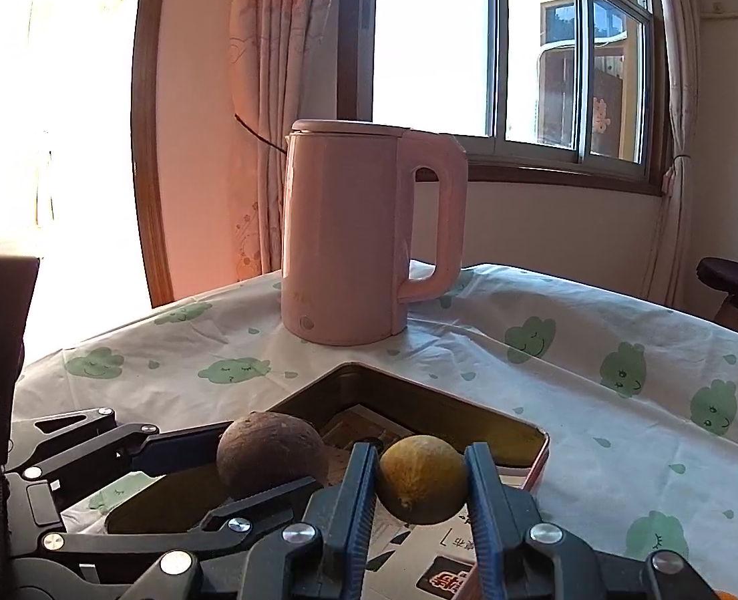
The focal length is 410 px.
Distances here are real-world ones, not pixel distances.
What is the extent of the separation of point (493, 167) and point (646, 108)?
4.059 feet

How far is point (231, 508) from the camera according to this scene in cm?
12.1

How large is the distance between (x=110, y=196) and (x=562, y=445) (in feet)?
3.648

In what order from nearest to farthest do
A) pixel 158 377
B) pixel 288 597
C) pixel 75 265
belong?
pixel 288 597, pixel 158 377, pixel 75 265

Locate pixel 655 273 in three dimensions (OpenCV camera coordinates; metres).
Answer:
(1.583, -0.194, 1.886)

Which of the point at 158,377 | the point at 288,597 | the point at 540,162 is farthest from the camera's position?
the point at 540,162

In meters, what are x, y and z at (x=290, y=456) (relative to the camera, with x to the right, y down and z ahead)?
(-0.033, 0.063, 0.157)

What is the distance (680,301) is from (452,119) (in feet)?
5.616

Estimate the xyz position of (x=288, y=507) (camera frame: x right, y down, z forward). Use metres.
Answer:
(-0.032, 0.077, 0.138)

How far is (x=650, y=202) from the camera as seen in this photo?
1782mm

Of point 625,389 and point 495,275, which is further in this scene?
point 495,275

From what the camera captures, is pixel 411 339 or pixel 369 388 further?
pixel 411 339

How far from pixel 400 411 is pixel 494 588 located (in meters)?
0.215

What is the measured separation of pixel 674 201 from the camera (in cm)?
171.5

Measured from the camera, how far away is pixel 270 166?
933mm

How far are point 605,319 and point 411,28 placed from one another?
4.015 feet

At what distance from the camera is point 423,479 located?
9.8 cm

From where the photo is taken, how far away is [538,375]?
0.334m

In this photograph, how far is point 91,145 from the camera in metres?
0.830

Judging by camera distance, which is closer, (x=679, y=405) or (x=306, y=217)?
(x=679, y=405)

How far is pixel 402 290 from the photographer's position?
41.3 centimetres

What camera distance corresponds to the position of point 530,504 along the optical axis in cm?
8.2

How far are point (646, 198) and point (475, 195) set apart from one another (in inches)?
46.66
